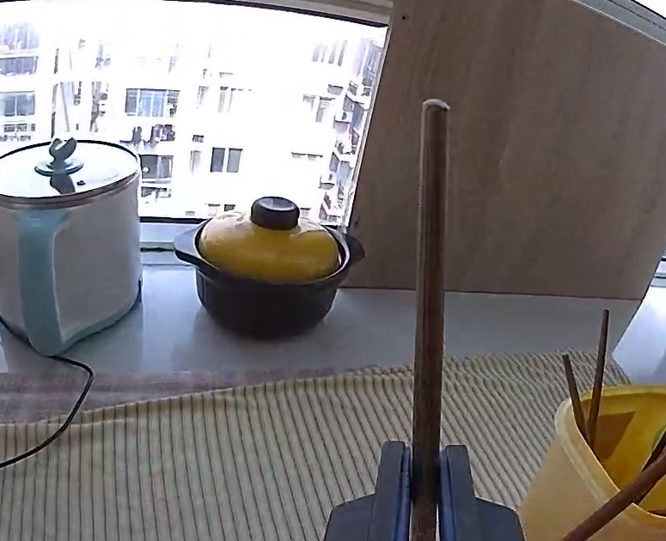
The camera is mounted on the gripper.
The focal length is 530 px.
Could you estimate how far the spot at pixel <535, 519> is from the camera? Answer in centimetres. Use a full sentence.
The spot at pixel <535, 519> is at a depth of 30.0 centimetres.

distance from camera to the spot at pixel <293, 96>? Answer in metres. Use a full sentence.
From the viewpoint of this photo, the spot at pixel <293, 96> is 0.637 metres away.

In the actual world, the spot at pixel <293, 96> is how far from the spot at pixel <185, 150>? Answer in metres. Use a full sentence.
The straight-line distance between the spot at pixel <293, 96> and the spot at pixel <185, 150> is 0.149 metres.

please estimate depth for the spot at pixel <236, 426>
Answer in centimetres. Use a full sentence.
From the viewpoint of this photo, the spot at pixel <236, 426> is 41.9 centimetres away.

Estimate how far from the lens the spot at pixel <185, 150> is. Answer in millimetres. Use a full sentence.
The depth of the spot at pixel <185, 150> is 638 millimetres.

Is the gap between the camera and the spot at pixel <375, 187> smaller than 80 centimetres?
Yes.

